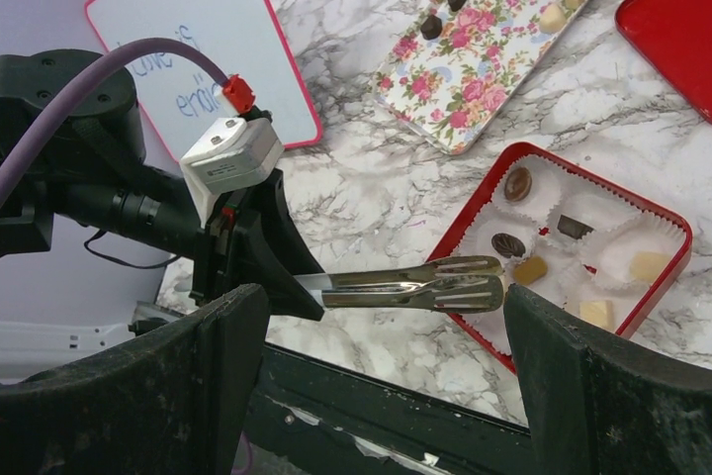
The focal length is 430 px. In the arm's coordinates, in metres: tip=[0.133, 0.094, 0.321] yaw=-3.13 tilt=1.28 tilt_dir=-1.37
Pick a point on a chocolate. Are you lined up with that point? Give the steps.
Chocolate: at (508, 246)
Going straight down, the gripper lands at: (574, 358)
Gap right in the image: about -0.048 m
Gap up in the image: about 0.116 m
Image right, in the arm's axes = (cos(yaw), sin(yaw)) = (cos(-3.13), sin(-3.13)) = (-1.000, -0.012)
Image up, in the arm's axes = (-sin(yaw), cos(yaw)) = (0.012, -1.000)
Move = gap right * image right + gap up * image up = -0.048 * (-1.000, -0.012) + 0.116 * (0.012, -1.000) = (0.049, -0.115) m
New position = tip + move = (0.133, 0.094) + (0.049, -0.115) = (0.182, -0.021) m
Distance to move = sqrt(0.049^2 + (-0.115)^2) = 0.125 m
Lined up (within 0.02 m)? 0.125 >= 0.02, so no
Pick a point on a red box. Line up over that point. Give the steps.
Red box: at (523, 148)
Going straight down, the gripper lands at: (574, 358)
Gap right in the image: about -0.011 m
Gap up in the image: about 0.203 m
Image right, in the arm's axes = (cos(yaw), sin(yaw)) = (cos(-3.13), sin(-3.13)) = (-1.000, -0.012)
Image up, in the arm's axes = (-sin(yaw), cos(yaw)) = (0.012, -1.000)
Move = gap right * image right + gap up * image up = -0.011 * (-1.000, -0.012) + 0.203 * (0.012, -1.000) = (0.013, -0.203) m
New position = tip + move = (0.133, 0.094) + (0.013, -0.203) = (0.146, -0.109) m
Distance to move = sqrt(0.013^2 + (-0.203)^2) = 0.203 m
Lined up before the move (within 0.02 m)? 0.203 >= 0.02, so no
